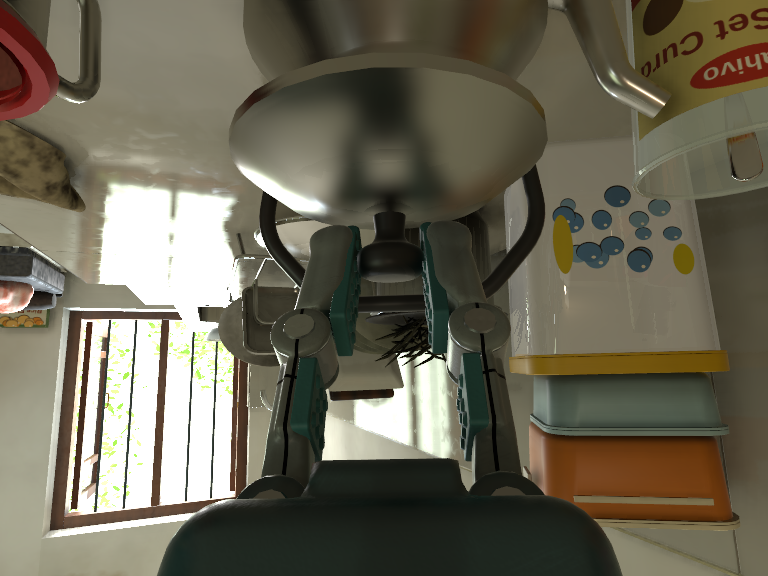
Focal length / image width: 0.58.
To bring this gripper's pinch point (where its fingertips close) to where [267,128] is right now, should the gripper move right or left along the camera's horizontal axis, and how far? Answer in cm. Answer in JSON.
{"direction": "left", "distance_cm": 2.7}

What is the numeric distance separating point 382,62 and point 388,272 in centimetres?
4.8

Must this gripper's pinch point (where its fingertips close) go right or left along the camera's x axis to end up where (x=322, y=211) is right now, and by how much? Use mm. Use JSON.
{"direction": "left", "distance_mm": 19}

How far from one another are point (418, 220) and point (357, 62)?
0.051 meters

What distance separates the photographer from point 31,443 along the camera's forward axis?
1.979 metres

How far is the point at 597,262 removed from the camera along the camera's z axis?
36.8cm

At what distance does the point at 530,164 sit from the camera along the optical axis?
12.1 centimetres

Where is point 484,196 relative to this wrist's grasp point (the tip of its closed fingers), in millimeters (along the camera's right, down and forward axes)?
(25, -20, 1)

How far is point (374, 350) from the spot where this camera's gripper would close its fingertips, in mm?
641

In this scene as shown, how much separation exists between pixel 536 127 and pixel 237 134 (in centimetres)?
6.9

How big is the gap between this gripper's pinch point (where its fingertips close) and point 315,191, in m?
0.028

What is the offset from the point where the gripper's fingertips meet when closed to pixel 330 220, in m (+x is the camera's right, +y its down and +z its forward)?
(-0.018, -0.016, 0.014)

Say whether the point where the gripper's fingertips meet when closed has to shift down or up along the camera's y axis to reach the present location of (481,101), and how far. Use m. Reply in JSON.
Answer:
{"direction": "up", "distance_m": 0.033}

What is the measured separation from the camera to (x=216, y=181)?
466 millimetres

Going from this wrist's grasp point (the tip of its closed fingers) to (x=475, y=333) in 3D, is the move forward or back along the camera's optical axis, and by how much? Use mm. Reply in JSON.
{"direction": "back", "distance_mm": 28}

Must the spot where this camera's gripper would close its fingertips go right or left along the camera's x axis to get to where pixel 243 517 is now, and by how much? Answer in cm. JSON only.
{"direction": "left", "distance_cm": 2.0}

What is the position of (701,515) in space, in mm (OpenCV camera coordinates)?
(240, 172, 343)

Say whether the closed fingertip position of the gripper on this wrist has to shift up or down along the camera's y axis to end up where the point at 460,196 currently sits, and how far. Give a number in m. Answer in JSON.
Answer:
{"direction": "up", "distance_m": 0.019}

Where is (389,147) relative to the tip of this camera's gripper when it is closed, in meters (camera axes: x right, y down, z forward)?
(-0.001, -0.025, -0.025)

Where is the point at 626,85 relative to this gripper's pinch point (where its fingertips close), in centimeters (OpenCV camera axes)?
(9.6, -7.7, 6.3)
